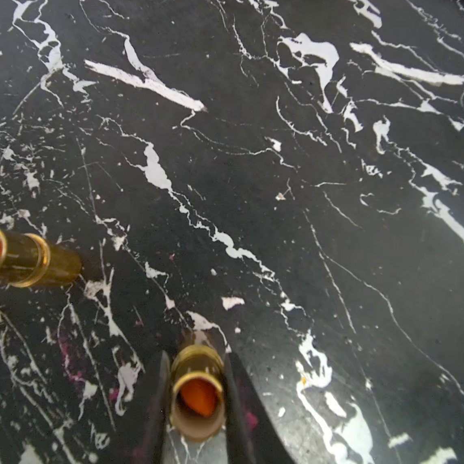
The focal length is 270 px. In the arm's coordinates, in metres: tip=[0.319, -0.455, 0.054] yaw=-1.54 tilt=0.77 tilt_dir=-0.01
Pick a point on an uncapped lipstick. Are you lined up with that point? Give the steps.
Uncapped lipstick: at (198, 391)
Spot straight below the gripper: (199, 368)
Offset right in the picture ≈ -0.001 m
Offset up in the picture ≈ -0.004 m
Picture right, in the arm's axes = (cos(yaw), sin(yaw)) = (cos(-1.54), sin(-1.54)) = (0.031, -1.000)
Picture up, in the arm's axes = (-sin(yaw), cos(yaw)) = (1.000, 0.031)
Move = offset right × picture right + offset up × picture up = -0.001 × (0.031, -1.000) + (-0.004) × (1.000, 0.031) = (-0.004, 0.001) m
New position = tip + move = (0.319, -0.455) + (-0.004, 0.001) = (0.315, -0.454) m
Length of the move = √((-0.004)² + 0.001²) = 0.004 m
Lined up (within 0.02 m)? 0.004 < 0.02, so yes
